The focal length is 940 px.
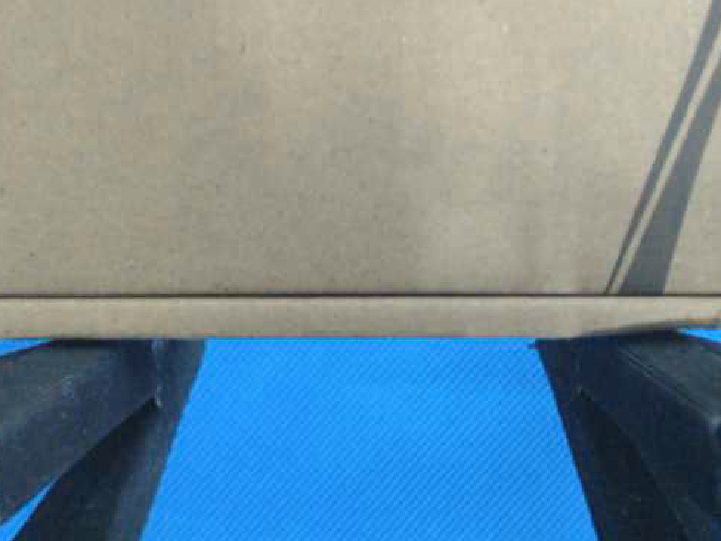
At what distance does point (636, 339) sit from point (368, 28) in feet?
0.158

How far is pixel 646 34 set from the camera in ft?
0.324

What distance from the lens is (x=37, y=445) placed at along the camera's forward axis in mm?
96

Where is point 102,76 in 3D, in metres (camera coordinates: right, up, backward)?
(-0.028, 0.021, -0.102)

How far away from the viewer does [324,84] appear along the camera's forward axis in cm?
10.2

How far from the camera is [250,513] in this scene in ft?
0.659

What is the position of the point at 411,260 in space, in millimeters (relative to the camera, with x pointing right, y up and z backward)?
(6, 1, -107)

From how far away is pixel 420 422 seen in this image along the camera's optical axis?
197 mm

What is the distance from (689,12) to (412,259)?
40 mm

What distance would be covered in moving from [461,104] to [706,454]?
0.044 metres

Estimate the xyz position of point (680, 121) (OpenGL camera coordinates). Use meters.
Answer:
(0.035, 0.016, -0.102)

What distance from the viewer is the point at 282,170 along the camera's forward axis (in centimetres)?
10.5

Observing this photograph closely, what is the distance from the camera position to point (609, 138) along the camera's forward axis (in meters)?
0.102

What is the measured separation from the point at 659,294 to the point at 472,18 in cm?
3.8

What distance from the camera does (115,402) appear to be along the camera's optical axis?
11.4 centimetres

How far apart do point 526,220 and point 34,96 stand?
56 mm

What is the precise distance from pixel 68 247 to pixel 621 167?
0.063m

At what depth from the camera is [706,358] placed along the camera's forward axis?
0.103 meters
